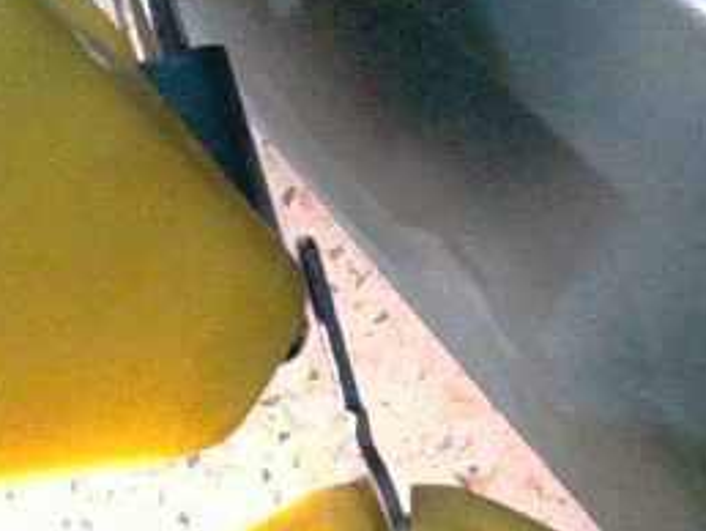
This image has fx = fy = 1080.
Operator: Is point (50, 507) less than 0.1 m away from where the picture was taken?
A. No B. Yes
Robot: A. No
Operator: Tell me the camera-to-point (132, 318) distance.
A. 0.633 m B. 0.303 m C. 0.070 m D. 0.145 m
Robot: C. 0.070 m
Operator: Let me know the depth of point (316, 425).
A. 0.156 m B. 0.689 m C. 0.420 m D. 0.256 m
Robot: A. 0.156 m
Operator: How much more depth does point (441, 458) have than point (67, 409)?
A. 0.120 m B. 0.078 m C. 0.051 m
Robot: B. 0.078 m
